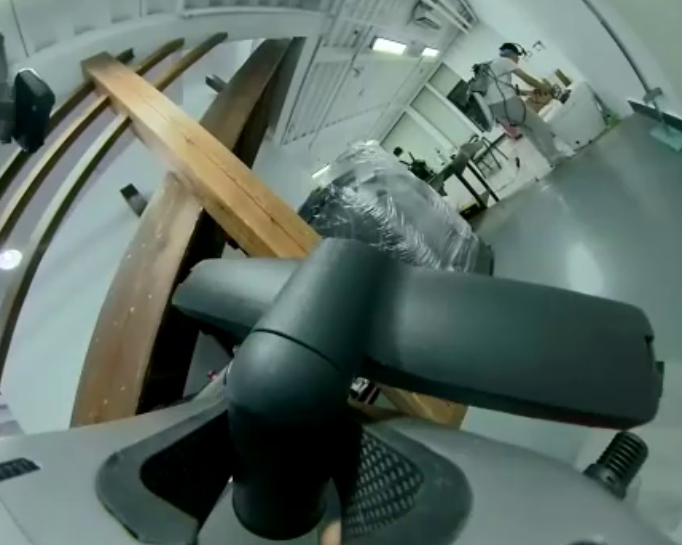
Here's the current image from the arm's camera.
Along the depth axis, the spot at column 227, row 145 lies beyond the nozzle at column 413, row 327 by 0.796 meters.
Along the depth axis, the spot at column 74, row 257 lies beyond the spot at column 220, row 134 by 0.422 meters.
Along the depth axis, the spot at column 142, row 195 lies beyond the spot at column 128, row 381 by 1.259 meters.
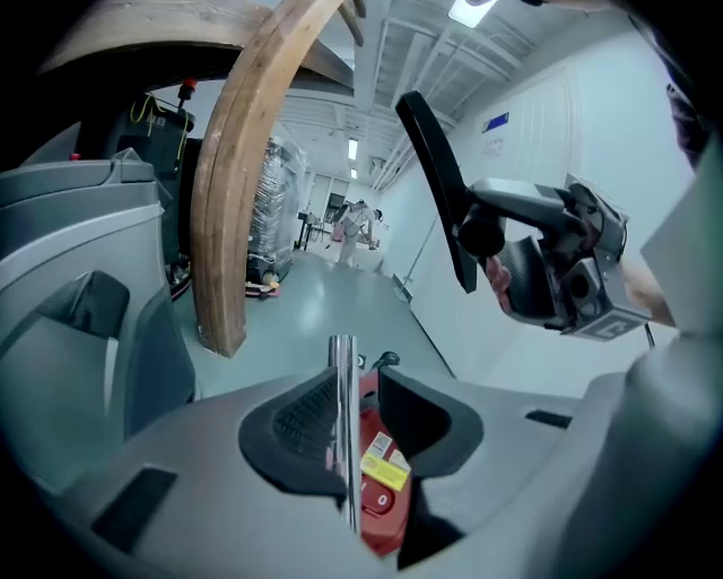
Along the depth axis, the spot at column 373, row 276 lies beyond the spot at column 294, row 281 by 0.972 meters.
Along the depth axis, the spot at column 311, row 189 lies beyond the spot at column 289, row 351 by 4.256 meters.
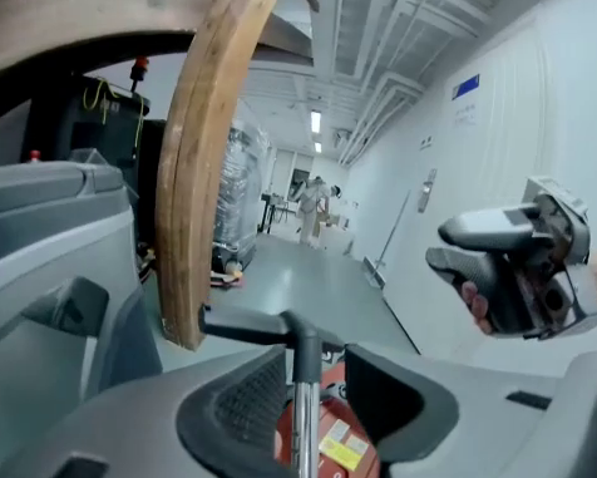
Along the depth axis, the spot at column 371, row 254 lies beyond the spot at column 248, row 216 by 0.942 meters.
